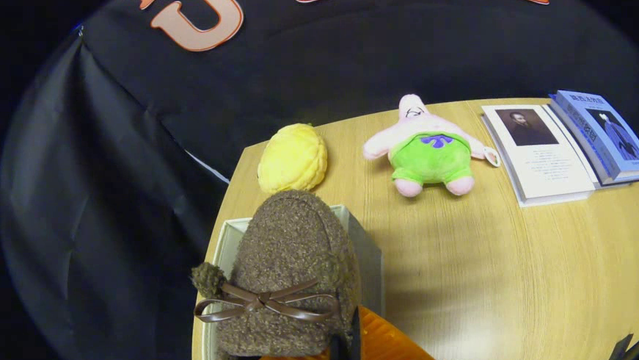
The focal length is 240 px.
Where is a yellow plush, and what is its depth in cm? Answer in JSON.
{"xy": [292, 165], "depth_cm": 42.9}
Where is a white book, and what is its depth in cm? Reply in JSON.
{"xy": [546, 165], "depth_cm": 31.1}
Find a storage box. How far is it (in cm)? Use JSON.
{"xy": [233, 228], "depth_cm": 30.9}
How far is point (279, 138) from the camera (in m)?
0.458
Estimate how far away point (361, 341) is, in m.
0.099
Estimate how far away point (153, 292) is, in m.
0.588
